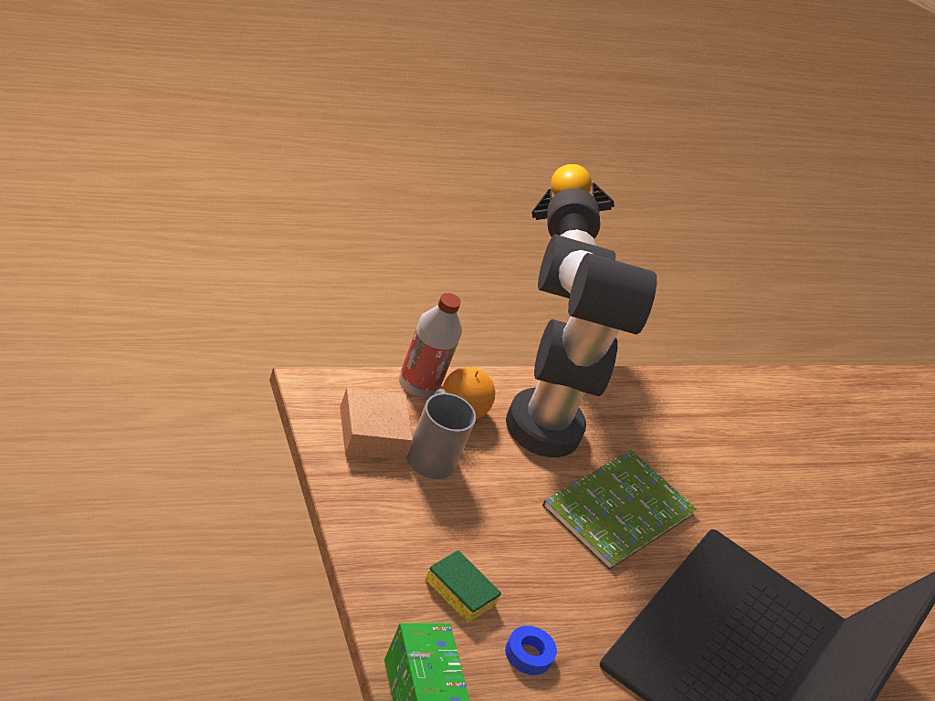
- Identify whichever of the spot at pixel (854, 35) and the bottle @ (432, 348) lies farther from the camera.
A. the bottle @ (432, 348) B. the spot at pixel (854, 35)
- B
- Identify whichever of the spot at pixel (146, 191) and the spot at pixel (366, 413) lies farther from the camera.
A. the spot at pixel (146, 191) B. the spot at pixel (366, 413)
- A
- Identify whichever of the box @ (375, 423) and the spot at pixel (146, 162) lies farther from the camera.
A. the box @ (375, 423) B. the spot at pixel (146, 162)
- B
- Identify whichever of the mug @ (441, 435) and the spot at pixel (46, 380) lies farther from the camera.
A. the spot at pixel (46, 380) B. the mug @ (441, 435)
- A
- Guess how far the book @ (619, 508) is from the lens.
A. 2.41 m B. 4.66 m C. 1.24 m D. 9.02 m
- A
